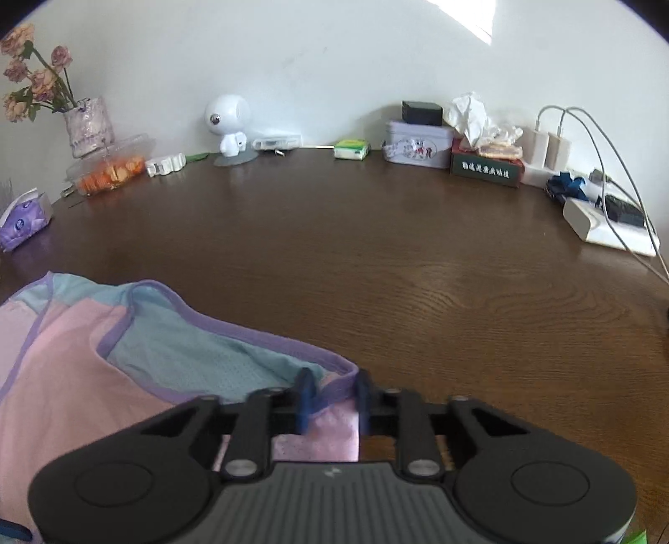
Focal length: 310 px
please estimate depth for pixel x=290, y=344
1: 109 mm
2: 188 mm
2
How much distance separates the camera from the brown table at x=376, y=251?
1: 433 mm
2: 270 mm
2
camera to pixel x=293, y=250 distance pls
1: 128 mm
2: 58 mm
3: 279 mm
3
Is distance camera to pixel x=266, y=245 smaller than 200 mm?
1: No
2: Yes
1
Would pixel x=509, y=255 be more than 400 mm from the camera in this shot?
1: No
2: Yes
1
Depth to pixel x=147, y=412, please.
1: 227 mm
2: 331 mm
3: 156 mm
3
